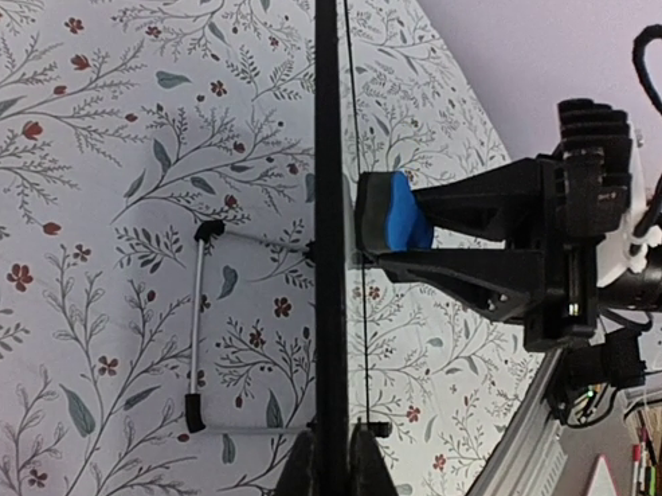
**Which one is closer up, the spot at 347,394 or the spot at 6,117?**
The spot at 347,394.

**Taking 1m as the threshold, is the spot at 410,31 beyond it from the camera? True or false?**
False.

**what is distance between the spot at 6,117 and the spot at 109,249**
0.123m.

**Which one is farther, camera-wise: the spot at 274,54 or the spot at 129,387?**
The spot at 274,54.

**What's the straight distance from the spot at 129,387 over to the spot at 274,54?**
0.347m.

